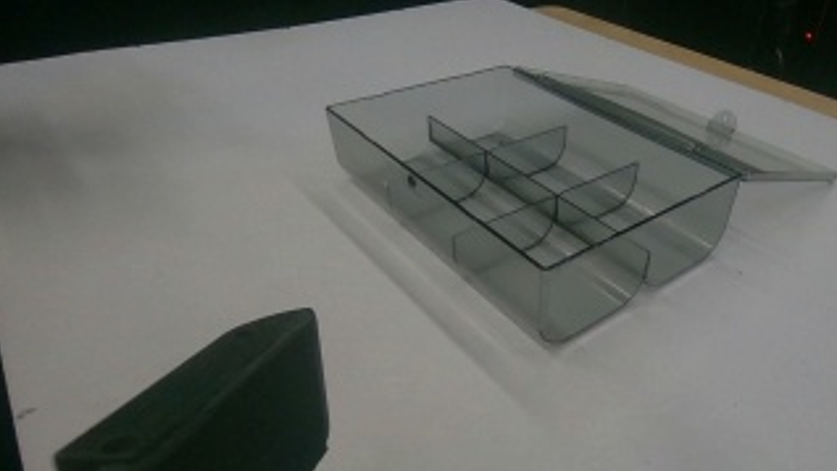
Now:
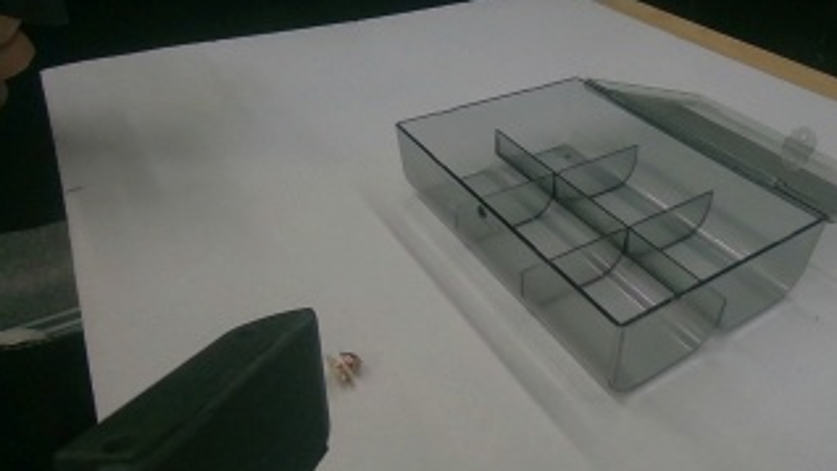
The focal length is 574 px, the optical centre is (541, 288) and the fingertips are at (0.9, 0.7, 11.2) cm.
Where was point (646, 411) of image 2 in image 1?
[579, 361]
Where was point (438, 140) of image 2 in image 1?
[370, 124]
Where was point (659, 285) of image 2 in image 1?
[589, 249]
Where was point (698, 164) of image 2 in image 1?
[622, 139]
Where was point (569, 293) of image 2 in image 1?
[503, 258]
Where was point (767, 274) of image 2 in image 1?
[688, 233]
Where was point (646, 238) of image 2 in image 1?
[574, 204]
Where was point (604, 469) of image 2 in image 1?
[538, 414]
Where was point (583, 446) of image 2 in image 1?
[517, 394]
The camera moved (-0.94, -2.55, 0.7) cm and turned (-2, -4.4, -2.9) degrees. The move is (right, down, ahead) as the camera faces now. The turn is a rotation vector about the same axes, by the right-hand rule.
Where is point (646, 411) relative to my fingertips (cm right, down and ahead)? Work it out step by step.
In image 1: (579, 361)
Lens distortion: small
Corrected for the turn = (579, 361) rotated by (2, 4.4, 2.9) degrees = (620, 344)
Parallax in y = 344 - 411 = -67 px
Pixels from centre = 344 - 288 = 56 px
Depth = (focal length · move down - pixels from centre · move ahead) / parallax = (574 · (-2.55) - 56 · 0.7) / (-67) = (-1463.7 - 39.2) / (-67) = -1502.9 / (-67) = 22.4 cm
Right of the camera = (x - centre x) · depth / focal length = (646 - 541) · 22.4 / 574 = 4.1 cm
Down from the camera = (y - centre y) · depth / focal length = (411 - 288) · 22.4 / 574 = 4.8 cm
From the fingertips = (right, down, depth) - fingertips = (4.1, 4.8, 22.4) - (0.9, 0.7, 11.2) = (3.2, 4.1, 11.2) cm
If I closed now, would that point be between the fingertips? no
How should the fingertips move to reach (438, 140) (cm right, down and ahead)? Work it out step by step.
In image 1: (370, 124)
Lens distortion: small
Corrected for the turn = (370, 124) rotated by (2, 4.4, 2.9) degrees = (424, 98)
Parallax in y = 98 - 140 = -42 px
Pixels from centre = 98 - 288 = -190 px
Depth = (focal length · move down - pixels from centre · move ahead) / parallax = (574 · (-2.55) - (-190) · 0.7) / (-42) = (-1463.7 - (-133)) / (-42) = -1330.7 / (-42) = 31.7 cm
Right of the camera = (x - centre x) · depth / focal length = (438 - 541) · 31.7 / 574 = -5.7 cm
Down from the camera = (y - centre y) · depth / focal length = (140 - 288) · 31.7 / 574 = -8.2 cm
From the fingertips = (right, down, depth) - fingertips = (-5.7, -8.2, 31.7) - (0.9, 0.7, 11.2) = (-6.6, -8.9, 20.5) cm
If I closed now, would that point be between the fingertips? no
